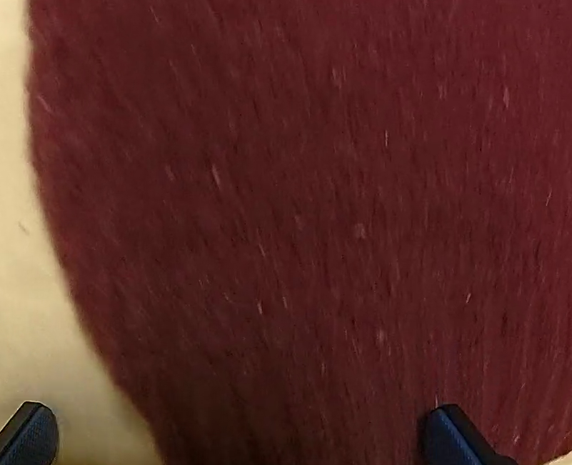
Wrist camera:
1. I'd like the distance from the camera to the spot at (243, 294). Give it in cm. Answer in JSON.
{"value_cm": 10.2}
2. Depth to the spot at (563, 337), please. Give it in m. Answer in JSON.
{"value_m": 0.123}
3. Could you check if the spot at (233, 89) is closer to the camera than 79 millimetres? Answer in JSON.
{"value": false}
